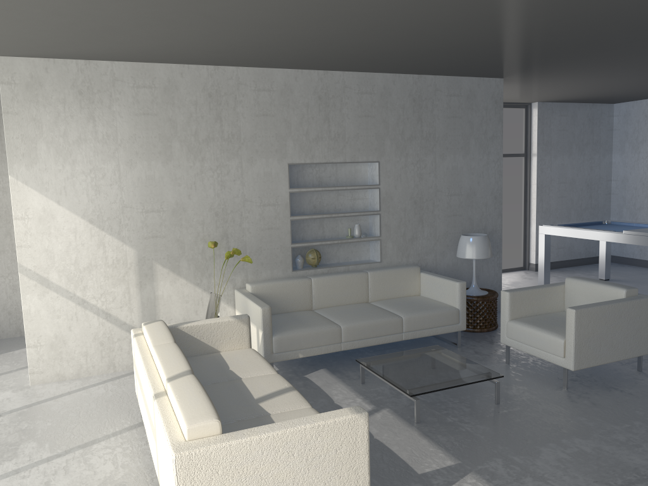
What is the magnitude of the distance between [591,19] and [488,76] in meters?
2.13

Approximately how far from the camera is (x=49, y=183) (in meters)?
4.30

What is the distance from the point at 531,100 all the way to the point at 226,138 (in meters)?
5.02

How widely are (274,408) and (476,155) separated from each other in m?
3.89

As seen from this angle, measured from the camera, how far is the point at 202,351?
3857 mm

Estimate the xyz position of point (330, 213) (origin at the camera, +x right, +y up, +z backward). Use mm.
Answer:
(62, 275, -5250)

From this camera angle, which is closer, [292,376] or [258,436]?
[258,436]

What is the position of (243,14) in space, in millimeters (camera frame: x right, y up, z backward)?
(-464, 1315, -3226)

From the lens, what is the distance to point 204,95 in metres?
4.69

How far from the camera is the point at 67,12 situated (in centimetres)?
308

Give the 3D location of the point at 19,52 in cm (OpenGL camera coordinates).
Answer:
(-217, 136, -400)

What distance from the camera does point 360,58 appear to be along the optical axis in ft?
15.1

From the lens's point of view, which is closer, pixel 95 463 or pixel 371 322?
pixel 95 463

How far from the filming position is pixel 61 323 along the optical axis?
4435mm

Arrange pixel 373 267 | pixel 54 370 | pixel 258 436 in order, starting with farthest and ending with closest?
pixel 373 267, pixel 54 370, pixel 258 436

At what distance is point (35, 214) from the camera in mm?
4285

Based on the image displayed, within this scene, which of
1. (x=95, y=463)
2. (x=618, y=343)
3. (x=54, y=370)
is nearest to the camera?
(x=95, y=463)

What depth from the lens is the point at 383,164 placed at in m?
5.42

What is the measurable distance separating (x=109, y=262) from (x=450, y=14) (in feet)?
10.3

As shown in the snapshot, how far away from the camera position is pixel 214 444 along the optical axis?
2.09m

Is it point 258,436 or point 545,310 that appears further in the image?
point 545,310

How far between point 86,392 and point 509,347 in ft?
10.8

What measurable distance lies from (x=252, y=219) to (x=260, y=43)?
1.58 m
